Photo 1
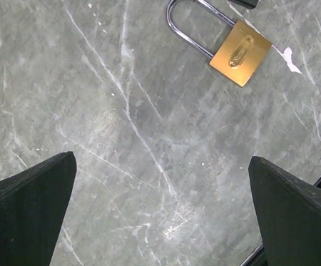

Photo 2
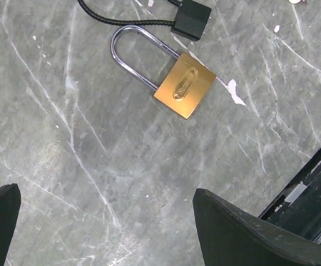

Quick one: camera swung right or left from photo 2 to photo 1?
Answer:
left
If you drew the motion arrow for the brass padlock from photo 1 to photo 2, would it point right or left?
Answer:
left
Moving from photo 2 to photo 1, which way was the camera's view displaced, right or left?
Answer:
left
